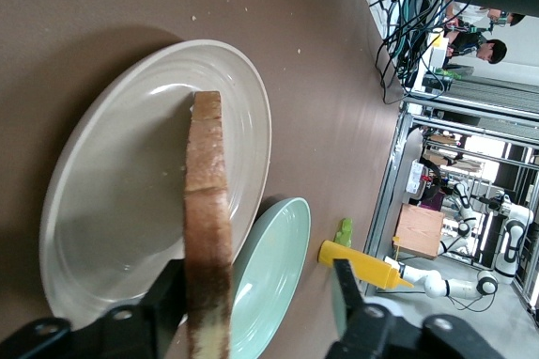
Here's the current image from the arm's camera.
The gripper is lined up with the slice once it moves 1.8 centimeters left and 3.0 centimeters up.
Moving straight along its axis, the tool tip reaches the level of the blue plate at (x=268, y=265) after 28.2 centimeters.
Lining up the fingers on the beige plate at (x=112, y=217) means moving them 8.6 centimeters left and 1.3 centimeters up.
Along the camera's viewing axis, the slice is 13.8 centimeters out.
The beige plate at (x=112, y=217) lies ahead of the gripper tips, along the gripper axis, by 4.2 centimeters.
